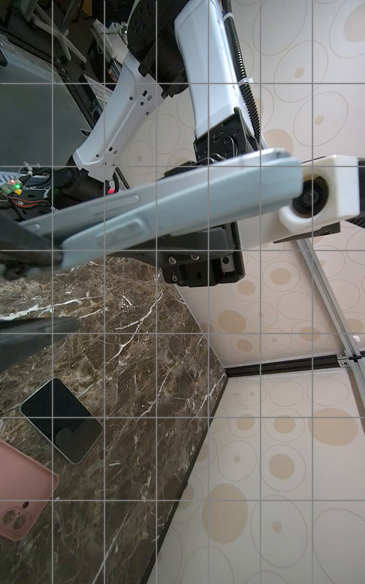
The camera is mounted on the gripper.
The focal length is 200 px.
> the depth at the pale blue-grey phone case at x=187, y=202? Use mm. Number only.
60
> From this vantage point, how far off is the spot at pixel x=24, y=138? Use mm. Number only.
505
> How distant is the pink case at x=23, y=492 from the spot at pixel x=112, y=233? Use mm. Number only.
453
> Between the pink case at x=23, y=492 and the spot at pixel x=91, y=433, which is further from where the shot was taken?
spot at pixel x=91, y=433
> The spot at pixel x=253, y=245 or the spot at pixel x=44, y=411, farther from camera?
spot at pixel x=44, y=411
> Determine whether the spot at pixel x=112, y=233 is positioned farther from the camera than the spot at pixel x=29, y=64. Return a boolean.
false
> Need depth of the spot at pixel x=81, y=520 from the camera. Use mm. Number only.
350
